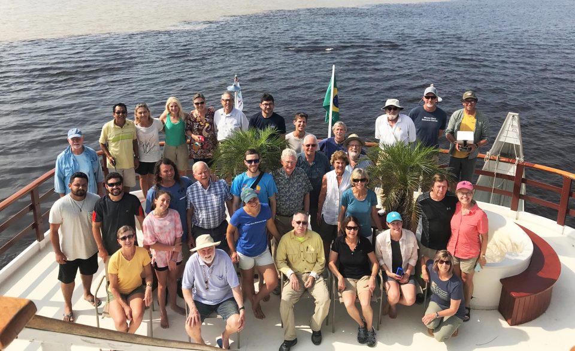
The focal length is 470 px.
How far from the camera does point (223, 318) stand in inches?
230

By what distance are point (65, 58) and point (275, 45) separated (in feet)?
57.1

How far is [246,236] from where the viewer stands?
5965 millimetres

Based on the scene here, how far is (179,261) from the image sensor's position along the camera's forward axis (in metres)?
6.07

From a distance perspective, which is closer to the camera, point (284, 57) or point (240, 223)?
point (240, 223)

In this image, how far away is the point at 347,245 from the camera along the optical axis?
5938 millimetres

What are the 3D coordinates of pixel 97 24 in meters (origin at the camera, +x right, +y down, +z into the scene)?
(-21.81, -17.27, 54.41)

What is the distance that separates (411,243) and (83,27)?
183ft

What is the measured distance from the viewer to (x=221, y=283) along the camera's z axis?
555cm

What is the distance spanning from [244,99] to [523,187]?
20.7 meters

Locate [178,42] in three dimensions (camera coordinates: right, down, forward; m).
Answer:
(-9.85, -12.02, 43.00)

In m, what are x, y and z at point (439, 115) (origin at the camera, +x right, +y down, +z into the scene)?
(2.54, -1.00, 7.90)

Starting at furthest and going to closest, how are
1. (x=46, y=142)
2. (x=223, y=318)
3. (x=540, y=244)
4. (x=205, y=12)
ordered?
1. (x=205, y=12)
2. (x=46, y=142)
3. (x=540, y=244)
4. (x=223, y=318)

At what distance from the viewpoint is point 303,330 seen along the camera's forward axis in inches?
236

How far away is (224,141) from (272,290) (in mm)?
2203

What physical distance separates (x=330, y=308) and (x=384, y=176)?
1904 mm

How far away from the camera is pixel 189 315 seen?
5375mm

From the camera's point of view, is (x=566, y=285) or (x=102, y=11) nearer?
(x=566, y=285)

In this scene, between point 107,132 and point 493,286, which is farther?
point 107,132

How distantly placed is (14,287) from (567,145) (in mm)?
22271

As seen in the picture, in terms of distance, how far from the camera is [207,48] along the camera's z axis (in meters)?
40.5

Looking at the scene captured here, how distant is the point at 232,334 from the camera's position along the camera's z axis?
592cm

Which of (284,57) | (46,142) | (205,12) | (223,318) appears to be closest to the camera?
(223,318)
